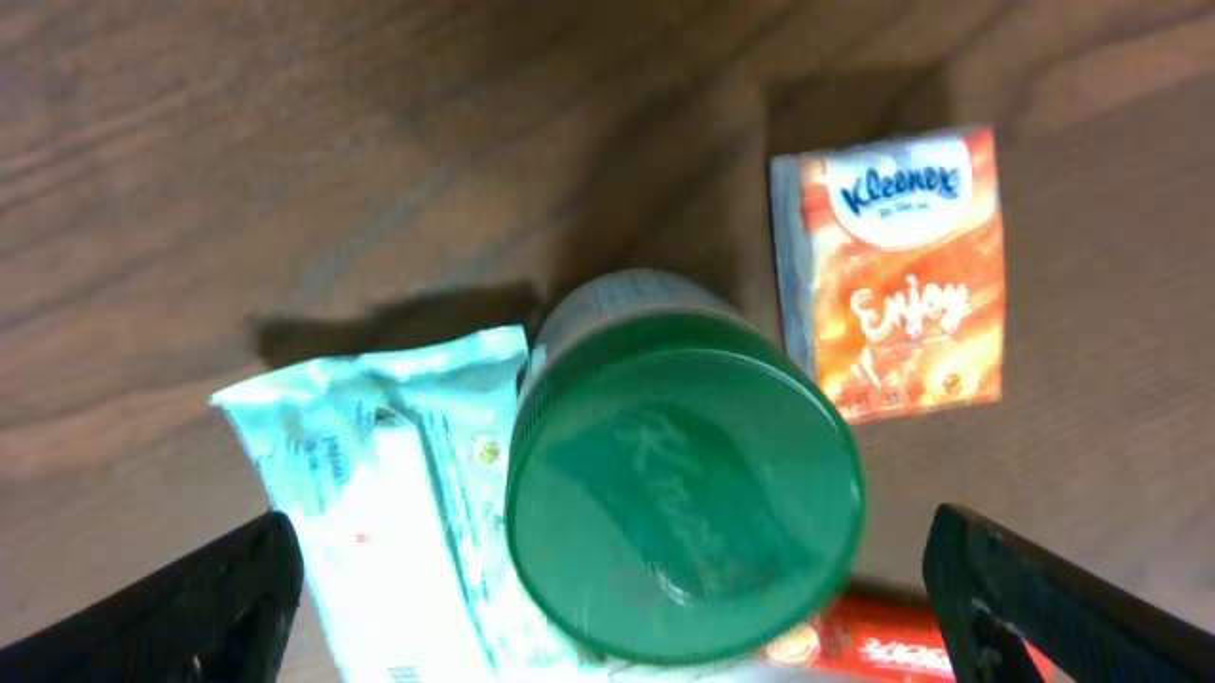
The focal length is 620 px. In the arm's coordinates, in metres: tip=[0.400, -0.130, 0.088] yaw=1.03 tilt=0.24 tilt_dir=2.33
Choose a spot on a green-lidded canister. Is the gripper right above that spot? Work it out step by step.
Green-lidded canister: at (686, 490)
Where the gripper would land: (595, 515)
Error right in the image ≈ 0.016 m
Error up in the image ≈ 0.005 m
Image right, in the arm's axes = (cos(yaw), sin(yaw)) = (cos(1.03), sin(1.03)) = (0.515, 0.857)
Image up, in the arm's axes = (-sin(yaw), cos(yaw)) = (-0.857, 0.515)
Move = error right · image right + error up · image up = 0.016 · (0.515, 0.857) + 0.005 · (-0.857, 0.515) = (0.004, 0.016) m
New position = tip + move = (0.400, -0.130) + (0.004, 0.016) = (0.404, -0.114) m
Distance to move = √(0.004² + 0.016²) = 0.016 m
Lined up (within 0.02 m)? 0.016 < 0.02, so yes
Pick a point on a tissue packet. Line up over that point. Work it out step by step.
Tissue packet: at (887, 224)
Where the gripper would land: (595, 515)
Error right in the image ≈ 0.075 m
Error up in the image ≈ 0.051 m
Image right, in the arm's axes = (cos(yaw), sin(yaw)) = (cos(1.03), sin(1.03)) = (0.515, 0.857)
Image up, in the arm's axes = (-sin(yaw), cos(yaw)) = (-0.857, 0.515)
Move = error right · image right + error up · image up = 0.075 · (0.515, 0.857) + 0.051 · (-0.857, 0.515) = (-0.005, 0.091) m
New position = tip + move = (0.400, -0.130) + (-0.005, 0.091) = (0.395, -0.039) m
Distance to move = √((-0.005)² + 0.091²) = 0.091 m
Already lined up (within 0.02 m)? 0.091 ≥ 0.02, so no
